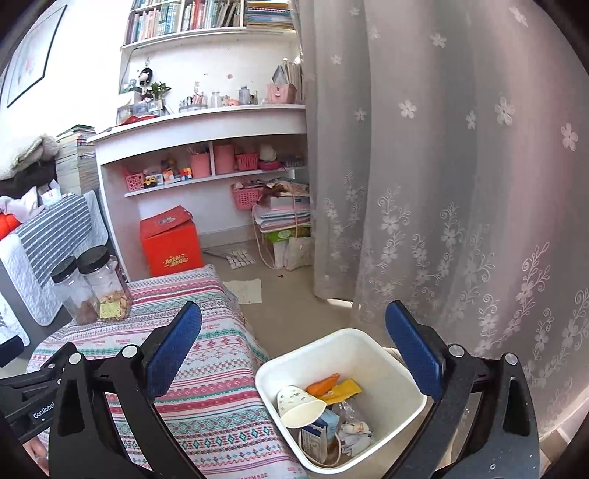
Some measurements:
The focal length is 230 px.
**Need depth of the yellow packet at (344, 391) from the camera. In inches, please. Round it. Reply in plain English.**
15 in or so.

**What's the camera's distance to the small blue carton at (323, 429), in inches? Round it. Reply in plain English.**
Around 13 in.

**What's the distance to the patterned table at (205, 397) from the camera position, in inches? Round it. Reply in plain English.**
Around 11 in.

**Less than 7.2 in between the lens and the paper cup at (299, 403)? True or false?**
False.

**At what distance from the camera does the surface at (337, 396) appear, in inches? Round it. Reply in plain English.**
It's roughly 15 in from the lens.

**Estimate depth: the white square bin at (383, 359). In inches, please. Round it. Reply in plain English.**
Around 13 in.

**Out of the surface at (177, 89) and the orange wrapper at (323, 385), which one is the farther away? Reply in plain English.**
The surface at (177, 89) is more distant.

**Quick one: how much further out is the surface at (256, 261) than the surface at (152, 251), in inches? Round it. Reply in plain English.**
By about 14 in.

